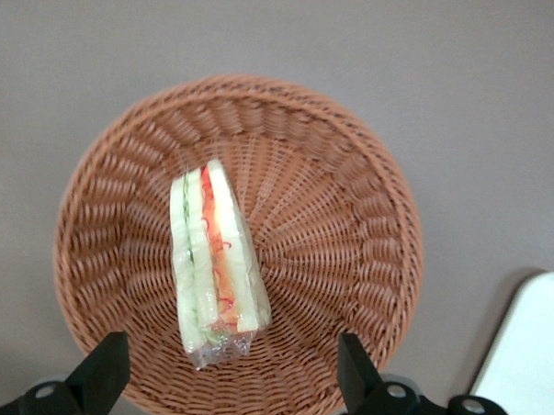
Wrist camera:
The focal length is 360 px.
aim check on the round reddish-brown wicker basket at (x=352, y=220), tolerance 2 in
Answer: No.
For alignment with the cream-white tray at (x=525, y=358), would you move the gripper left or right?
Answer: Right.
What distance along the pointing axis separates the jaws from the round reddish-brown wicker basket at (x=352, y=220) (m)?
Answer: 0.16 m.
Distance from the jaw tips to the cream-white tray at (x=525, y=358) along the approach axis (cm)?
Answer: 17 cm.
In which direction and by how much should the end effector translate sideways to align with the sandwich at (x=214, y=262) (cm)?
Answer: Left: 2 cm.
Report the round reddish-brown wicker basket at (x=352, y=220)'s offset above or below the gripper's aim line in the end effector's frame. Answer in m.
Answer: Up: 0.03 m.
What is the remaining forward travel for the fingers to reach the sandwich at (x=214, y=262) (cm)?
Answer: 8 cm.
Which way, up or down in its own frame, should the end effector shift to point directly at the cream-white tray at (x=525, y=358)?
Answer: Down.
